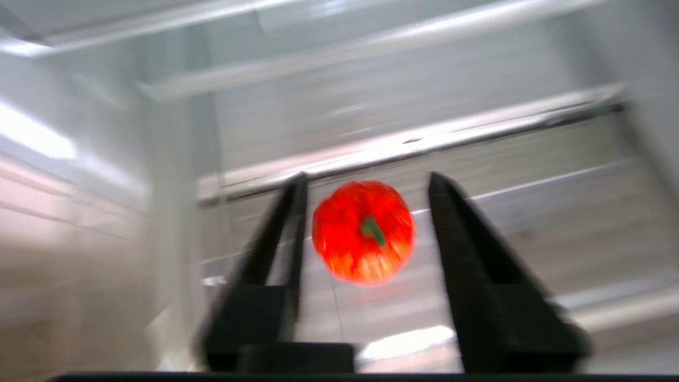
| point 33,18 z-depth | 8.2 inches. |
